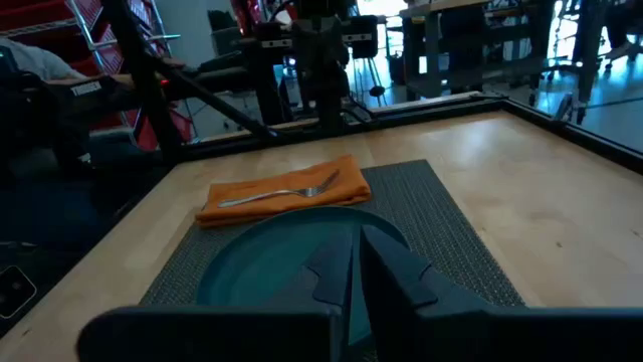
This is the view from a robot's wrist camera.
[request] Which is at a greater distance from the camera, the spot at [74, 17] or the spot at [149, 207]?
[reply] the spot at [74, 17]
[request] Estimate the true distance between the spot at [74, 17] and the spot at [27, 270].
[reply] 204.4 centimetres
[request] What's the distance from my viewpoint to the spot at [241, 59]?
[reply] 108.2 centimetres
[request] How far from the spot at [412, 290] is the spot at [214, 17]?
[reply] 320.1 centimetres
[request] From this vantage point, how far off is the spot at [438, 172]?
[reply] 49.5 centimetres
[request] Camera-to-spot at [214, 17] range?
[reply] 276.7 centimetres
